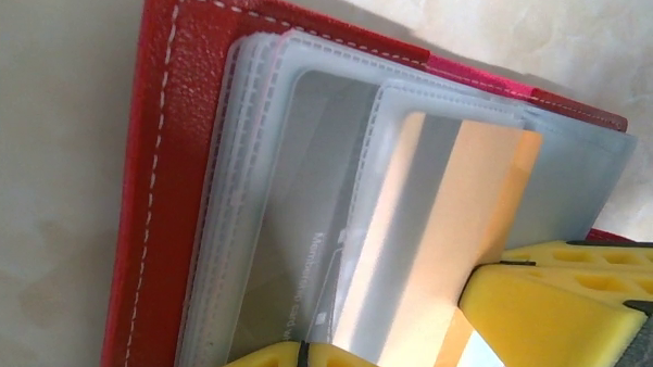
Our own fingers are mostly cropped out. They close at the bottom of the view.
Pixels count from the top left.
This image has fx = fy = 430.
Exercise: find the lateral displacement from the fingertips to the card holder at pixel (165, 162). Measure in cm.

Roughly 2.1 cm to the left.

